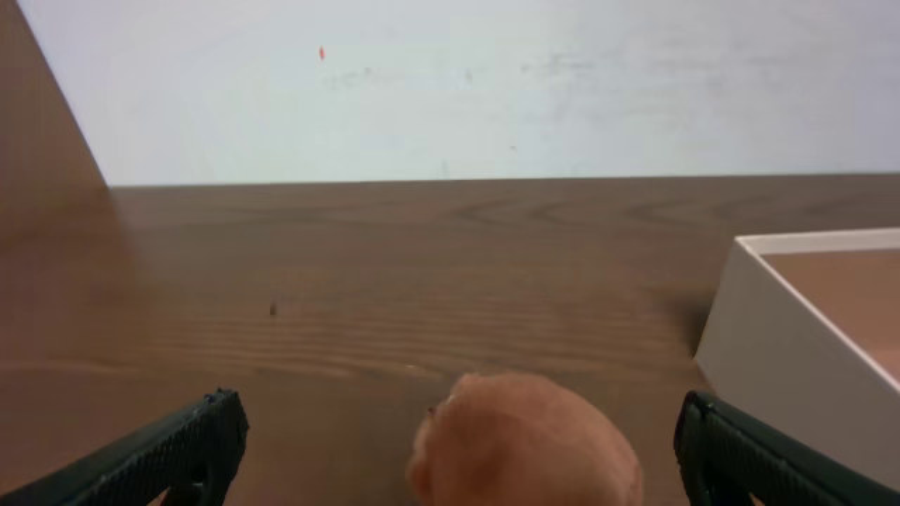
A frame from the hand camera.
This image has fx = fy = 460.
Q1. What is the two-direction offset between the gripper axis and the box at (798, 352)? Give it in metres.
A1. 0.175 m right; 0.074 m down

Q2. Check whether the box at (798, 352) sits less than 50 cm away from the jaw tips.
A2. yes

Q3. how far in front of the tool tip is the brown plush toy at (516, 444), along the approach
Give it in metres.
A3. roughly 0.065 m

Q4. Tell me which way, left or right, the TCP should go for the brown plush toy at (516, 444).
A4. right

